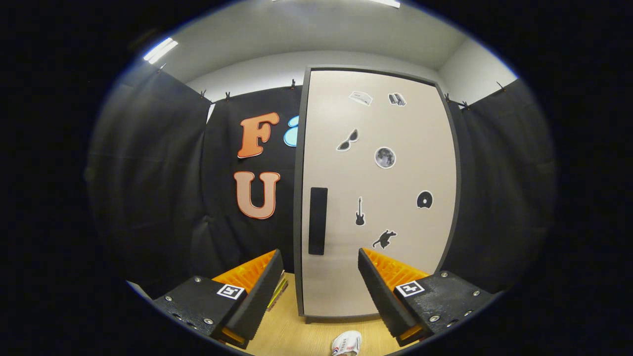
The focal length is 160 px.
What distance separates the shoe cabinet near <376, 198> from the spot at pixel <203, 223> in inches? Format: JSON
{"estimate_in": 45}
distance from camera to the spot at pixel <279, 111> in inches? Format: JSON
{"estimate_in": 36}
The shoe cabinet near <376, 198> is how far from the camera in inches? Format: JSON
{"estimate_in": 12}
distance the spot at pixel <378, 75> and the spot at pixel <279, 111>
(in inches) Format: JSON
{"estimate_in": 30}
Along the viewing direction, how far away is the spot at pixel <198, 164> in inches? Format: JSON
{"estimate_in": 37}
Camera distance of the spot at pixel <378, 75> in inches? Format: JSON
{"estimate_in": 12}
